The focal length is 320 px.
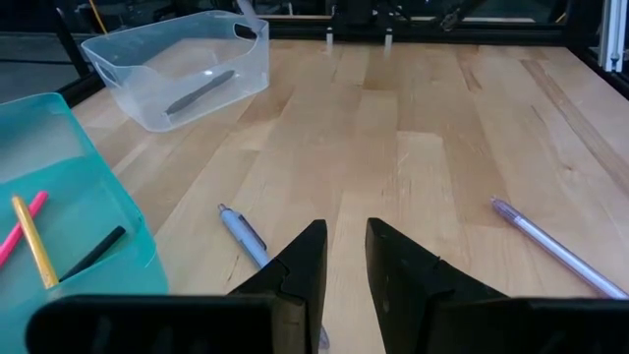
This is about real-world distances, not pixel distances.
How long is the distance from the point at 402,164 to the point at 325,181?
7.7 centimetres

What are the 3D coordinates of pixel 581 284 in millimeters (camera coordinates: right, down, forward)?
(171, 67, 204)

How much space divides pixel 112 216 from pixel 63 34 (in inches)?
118.32

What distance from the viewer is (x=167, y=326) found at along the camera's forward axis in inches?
1.36

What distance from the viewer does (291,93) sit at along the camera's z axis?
432mm

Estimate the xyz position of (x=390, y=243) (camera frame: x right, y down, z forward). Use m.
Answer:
(0.019, 0.017, 0.084)

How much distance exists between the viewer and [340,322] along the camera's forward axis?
0.19 metres

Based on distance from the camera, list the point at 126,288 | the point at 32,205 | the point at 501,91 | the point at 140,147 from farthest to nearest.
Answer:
the point at 501,91, the point at 140,147, the point at 32,205, the point at 126,288

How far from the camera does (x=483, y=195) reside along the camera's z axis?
0.891ft

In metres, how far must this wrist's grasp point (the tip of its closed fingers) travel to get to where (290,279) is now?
0.05

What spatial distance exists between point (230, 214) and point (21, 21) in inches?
185.23

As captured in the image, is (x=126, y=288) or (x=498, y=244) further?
(x=498, y=244)

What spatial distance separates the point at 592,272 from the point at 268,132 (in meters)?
0.30

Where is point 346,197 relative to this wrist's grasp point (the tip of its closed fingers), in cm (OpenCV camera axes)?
(1.5, -0.5, 16.6)

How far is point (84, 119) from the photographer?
0.40 metres

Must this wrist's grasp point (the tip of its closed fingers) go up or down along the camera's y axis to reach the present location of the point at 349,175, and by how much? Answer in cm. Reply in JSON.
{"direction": "up", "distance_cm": 2.4}

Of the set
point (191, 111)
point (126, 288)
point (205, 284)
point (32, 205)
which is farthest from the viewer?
point (191, 111)

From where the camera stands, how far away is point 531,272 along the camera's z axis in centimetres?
21.2

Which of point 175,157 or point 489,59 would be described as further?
point 489,59

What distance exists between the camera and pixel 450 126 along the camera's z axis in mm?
357

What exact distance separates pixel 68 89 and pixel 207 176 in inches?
11.37

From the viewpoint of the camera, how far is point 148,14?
3.29m

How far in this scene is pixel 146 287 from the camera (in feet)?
0.60

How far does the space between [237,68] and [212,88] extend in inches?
1.57

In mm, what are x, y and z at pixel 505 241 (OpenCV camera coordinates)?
(139, 45, 233)

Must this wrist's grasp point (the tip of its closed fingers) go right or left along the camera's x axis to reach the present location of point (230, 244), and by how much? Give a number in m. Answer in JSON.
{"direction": "left", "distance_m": 0.076}
